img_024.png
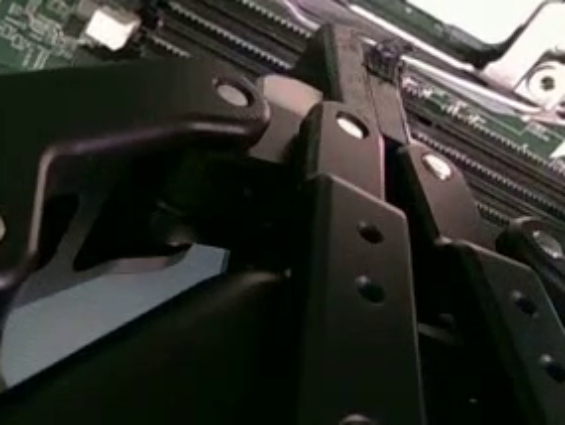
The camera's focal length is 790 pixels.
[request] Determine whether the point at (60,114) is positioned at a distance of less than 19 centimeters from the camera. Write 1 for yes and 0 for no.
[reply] 1
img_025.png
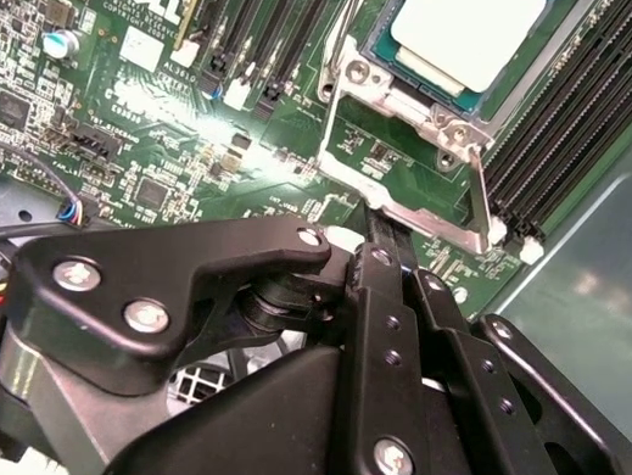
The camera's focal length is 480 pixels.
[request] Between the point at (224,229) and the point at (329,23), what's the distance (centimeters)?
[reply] Close to 10.7 centimeters.
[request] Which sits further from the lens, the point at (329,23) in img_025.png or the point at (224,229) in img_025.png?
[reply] The farther one is the point at (329,23) in img_025.png.
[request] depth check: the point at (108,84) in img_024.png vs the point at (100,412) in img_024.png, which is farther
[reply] The point at (108,84) in img_024.png lies farther out.
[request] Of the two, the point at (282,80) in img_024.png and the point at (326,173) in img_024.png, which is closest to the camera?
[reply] The point at (326,173) in img_024.png is the nearer one.
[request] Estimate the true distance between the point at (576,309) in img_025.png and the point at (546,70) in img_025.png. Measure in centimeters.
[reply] Somewhere around 9.4 centimeters.
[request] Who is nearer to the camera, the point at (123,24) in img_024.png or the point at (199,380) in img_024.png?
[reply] The point at (199,380) in img_024.png is closest.
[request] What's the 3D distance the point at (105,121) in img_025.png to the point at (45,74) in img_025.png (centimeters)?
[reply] Approximately 2.5 centimeters.
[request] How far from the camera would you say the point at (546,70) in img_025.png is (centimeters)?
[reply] About 17.9 centimeters.
